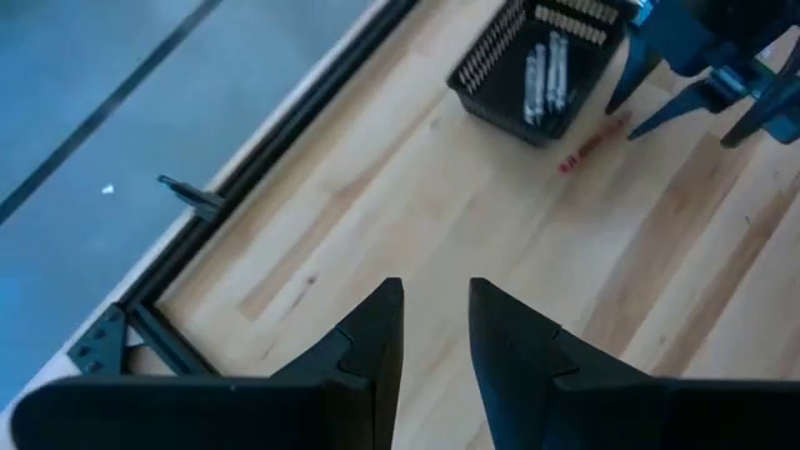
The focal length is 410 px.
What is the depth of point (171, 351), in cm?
35.9
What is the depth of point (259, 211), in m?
0.407
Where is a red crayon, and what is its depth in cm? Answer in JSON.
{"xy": [613, 129], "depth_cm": 38.4}
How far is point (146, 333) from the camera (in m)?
0.366
